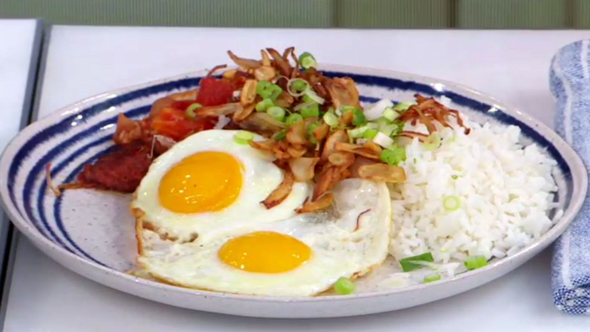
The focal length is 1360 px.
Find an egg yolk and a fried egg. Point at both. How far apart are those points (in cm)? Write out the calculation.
Egg yolk: pixel (265, 253), depth: about 61.2 cm
Fried egg: pixel (279, 248), depth: about 61.5 cm
Difference across the image: about 0.7 cm
Depth difference = 61.5 - 61.2 = 0.3 cm
Total distance = sqrt(difference across the image^2 + depth difference^2) = sqrt(0.7^2 + 0.3^2) = 0.8 cm
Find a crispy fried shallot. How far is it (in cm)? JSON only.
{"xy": [382, 173], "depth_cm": 64.9}
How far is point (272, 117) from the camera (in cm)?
68.6
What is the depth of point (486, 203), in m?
0.64
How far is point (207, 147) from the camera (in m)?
0.69
